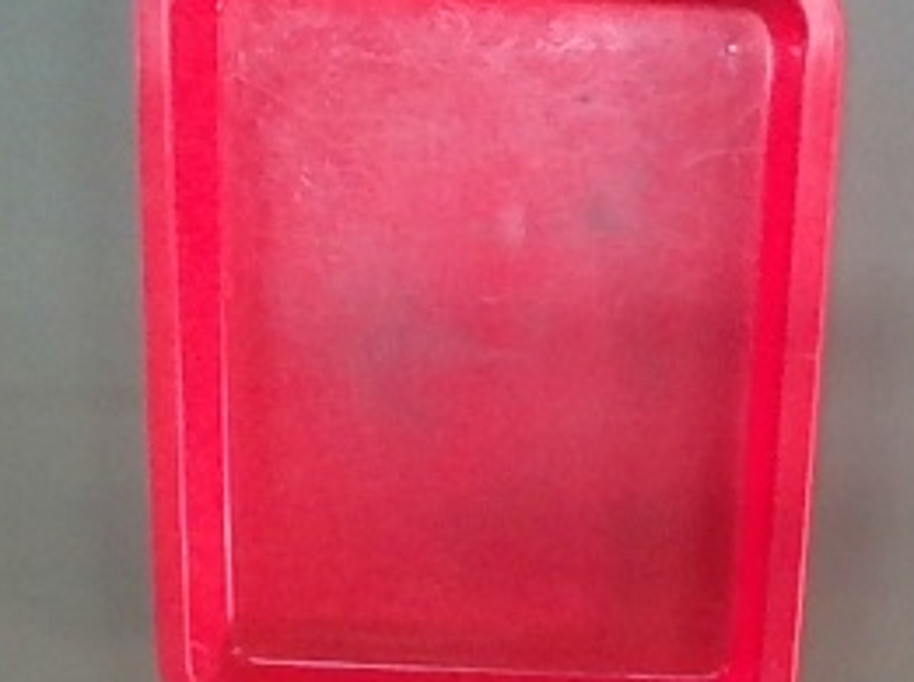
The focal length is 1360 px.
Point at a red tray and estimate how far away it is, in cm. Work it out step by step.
Location: (488, 187)
Endpoints: (150, 326), (818, 351)
Span in pixels = √((818 - 150)² + (351 - 326)²) = 668 px
True span ≈ 26.2 cm
Depth = focal length × true span / span in pixels = 1360 × 26.2 / 668 = 53.3 cm
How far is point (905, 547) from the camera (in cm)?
58.2
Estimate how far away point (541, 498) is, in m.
0.57
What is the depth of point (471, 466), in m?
0.57
